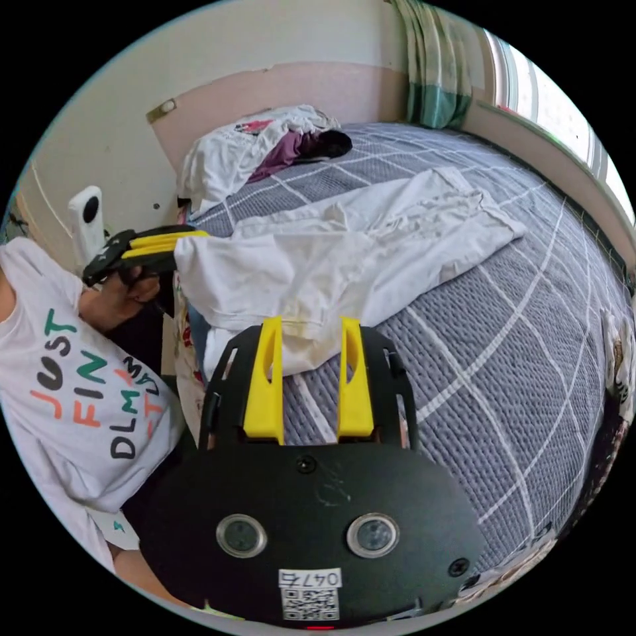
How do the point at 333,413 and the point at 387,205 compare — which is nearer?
the point at 333,413

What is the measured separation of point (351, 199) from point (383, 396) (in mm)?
323

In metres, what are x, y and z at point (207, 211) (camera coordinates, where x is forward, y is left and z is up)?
(0.355, 0.273, 0.269)

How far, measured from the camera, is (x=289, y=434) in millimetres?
158

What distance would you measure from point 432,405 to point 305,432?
12.6 centimetres

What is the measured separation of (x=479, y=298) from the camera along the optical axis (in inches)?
7.48

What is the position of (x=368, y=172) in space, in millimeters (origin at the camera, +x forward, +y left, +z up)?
(350, -114, 355)

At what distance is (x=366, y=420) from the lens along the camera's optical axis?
0.062 metres

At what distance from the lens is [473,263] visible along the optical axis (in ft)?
0.658

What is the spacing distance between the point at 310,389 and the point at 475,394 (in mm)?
173

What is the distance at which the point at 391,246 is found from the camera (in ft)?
0.710

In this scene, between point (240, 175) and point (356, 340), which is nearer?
point (356, 340)

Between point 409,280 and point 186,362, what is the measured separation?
1.008 ft

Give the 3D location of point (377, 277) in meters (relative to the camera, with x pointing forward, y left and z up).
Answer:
(0.199, -0.064, 0.050)

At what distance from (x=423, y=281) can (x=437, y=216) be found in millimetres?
124

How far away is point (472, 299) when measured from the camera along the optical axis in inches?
7.52

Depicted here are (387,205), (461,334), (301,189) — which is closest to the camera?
(461,334)

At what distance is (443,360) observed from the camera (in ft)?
0.553

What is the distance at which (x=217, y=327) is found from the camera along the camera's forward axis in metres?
0.187

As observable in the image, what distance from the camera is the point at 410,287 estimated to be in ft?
0.649

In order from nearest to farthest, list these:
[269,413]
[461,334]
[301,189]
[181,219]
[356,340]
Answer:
1. [269,413]
2. [356,340]
3. [461,334]
4. [301,189]
5. [181,219]

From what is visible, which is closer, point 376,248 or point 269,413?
point 269,413

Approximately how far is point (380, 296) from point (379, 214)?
155mm
